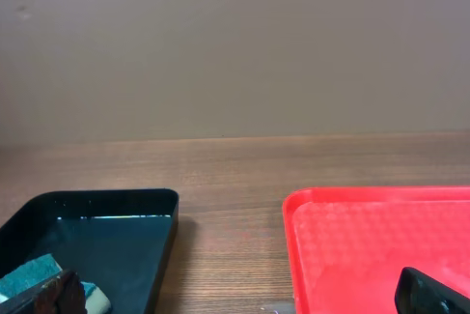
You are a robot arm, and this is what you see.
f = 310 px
From the wrist camera, does the black tray at (103, 230) show up left or right of the gripper?

Left.

How far forward of the tool tip is the black tray at (103, 230), along the tool axis?

24.1 cm.

Sideways adjustment for the sponge at (40, 269)?

Left: 18.7 cm.

Distance from the jaw tips to the sponge at (40, 269) along the approach axis?

15.0 cm.

